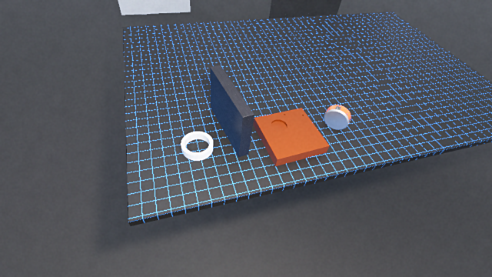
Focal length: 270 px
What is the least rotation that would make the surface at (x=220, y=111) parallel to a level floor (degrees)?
around 90°
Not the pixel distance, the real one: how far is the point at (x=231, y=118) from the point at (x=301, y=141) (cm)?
around 23.8cm
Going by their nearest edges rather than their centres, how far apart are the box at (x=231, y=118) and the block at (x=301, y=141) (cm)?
around 6.2cm
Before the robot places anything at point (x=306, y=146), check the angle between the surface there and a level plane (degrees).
around 0°
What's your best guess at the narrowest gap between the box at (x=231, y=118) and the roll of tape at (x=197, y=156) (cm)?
around 5.6cm
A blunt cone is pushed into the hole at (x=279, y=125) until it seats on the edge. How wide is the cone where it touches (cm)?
around 5.3cm
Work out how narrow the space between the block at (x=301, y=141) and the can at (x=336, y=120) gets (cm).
around 5.4cm
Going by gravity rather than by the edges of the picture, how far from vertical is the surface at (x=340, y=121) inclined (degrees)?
around 0°
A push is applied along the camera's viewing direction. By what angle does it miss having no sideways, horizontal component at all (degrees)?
around 42°
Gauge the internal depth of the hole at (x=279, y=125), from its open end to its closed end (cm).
around 0.8cm
